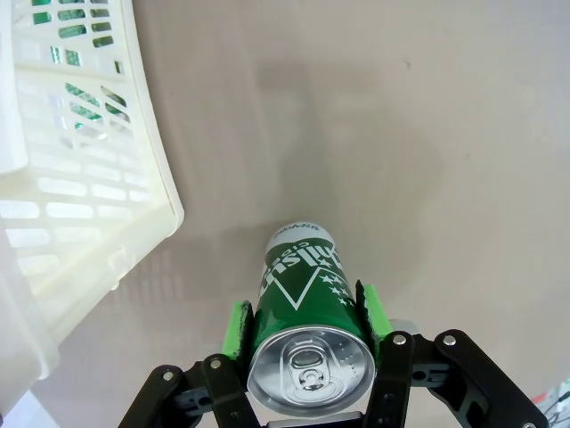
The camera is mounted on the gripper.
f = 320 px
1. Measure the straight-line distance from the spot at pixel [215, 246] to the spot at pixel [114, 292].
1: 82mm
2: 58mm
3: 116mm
3
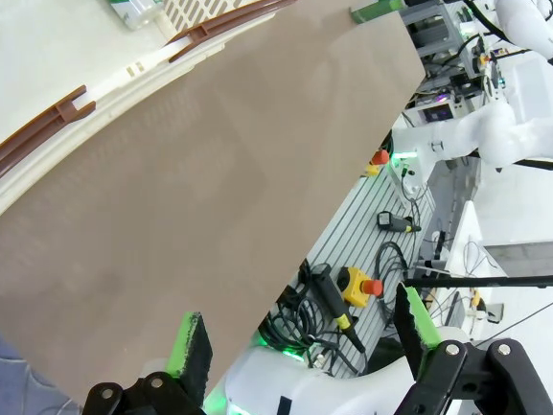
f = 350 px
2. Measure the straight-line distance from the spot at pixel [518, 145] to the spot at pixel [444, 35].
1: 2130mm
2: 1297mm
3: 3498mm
1
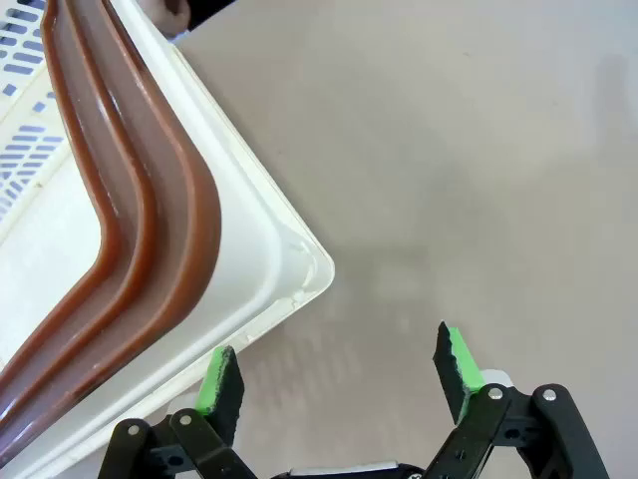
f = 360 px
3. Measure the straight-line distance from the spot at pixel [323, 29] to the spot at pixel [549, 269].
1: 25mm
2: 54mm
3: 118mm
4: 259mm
4
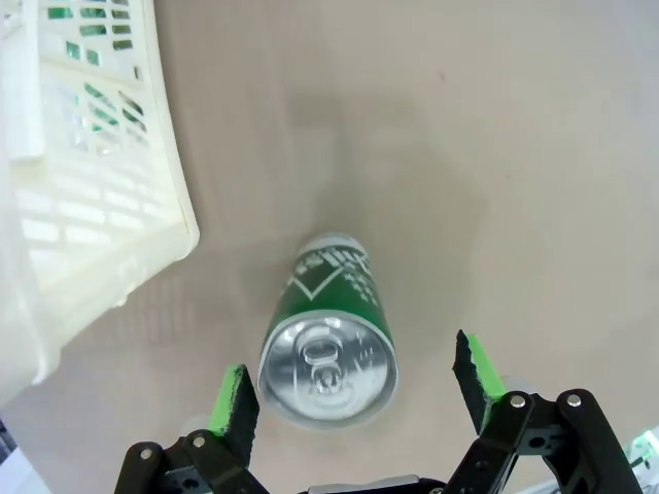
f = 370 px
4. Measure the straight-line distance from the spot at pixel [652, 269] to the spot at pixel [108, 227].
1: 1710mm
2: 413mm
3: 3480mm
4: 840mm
2
